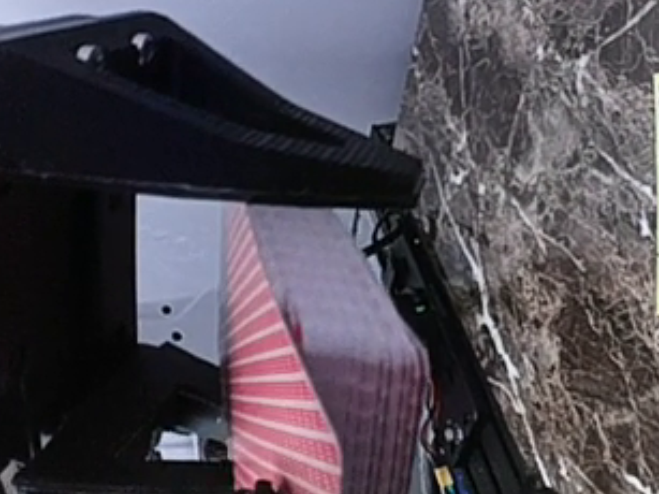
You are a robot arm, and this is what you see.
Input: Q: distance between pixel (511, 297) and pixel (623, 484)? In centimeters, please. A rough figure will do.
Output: roughly 14 centimeters
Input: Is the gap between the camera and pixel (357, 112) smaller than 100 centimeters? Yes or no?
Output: Yes.
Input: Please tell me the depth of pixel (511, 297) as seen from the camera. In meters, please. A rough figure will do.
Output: Depth: 0.41 meters.
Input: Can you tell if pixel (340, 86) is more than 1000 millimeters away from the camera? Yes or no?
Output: No.
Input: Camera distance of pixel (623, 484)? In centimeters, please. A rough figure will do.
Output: Close to 31 centimeters.
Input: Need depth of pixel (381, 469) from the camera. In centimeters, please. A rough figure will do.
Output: Close to 9 centimeters.
